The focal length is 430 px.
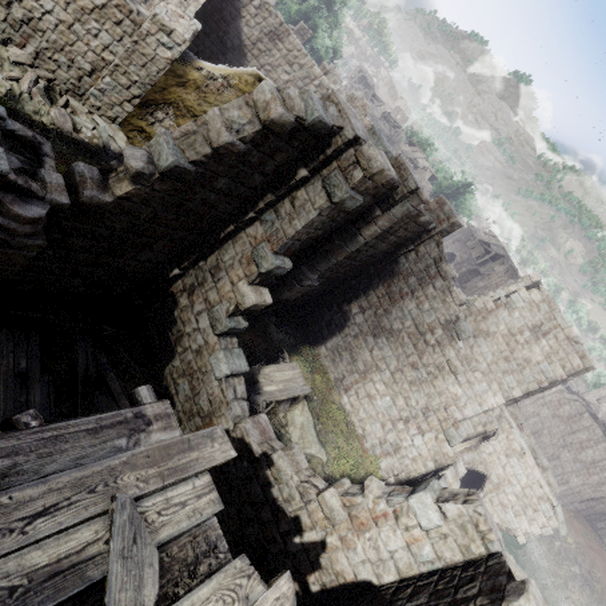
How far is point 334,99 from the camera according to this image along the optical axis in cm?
933

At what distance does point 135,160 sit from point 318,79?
66.7ft

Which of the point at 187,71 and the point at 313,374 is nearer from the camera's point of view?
the point at 187,71

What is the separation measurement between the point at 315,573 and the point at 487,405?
1390 centimetres

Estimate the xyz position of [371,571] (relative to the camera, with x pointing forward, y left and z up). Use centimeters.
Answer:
(873, -145, -553)

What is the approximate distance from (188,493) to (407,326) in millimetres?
14980

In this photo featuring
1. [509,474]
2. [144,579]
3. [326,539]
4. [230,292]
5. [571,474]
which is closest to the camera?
[144,579]

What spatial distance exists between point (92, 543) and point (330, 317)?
17.0 metres

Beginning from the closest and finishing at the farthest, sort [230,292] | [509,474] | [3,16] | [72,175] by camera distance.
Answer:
[72,175] < [230,292] < [3,16] < [509,474]

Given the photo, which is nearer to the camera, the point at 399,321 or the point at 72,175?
the point at 72,175

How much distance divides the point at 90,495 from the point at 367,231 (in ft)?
38.5

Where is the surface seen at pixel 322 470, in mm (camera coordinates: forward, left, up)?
(15395, -770, -6025)

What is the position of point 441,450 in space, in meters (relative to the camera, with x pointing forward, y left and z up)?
(16.97, -5.68, -5.99)

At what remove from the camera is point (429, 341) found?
17335 mm

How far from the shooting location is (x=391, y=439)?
18.0m

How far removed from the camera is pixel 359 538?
350 inches

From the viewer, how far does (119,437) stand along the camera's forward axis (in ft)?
12.3

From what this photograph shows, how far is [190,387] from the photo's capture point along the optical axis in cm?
1142

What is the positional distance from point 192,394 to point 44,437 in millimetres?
8188

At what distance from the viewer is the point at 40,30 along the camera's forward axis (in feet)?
47.4

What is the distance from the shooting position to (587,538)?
4029 centimetres

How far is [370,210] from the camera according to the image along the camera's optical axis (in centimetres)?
1333
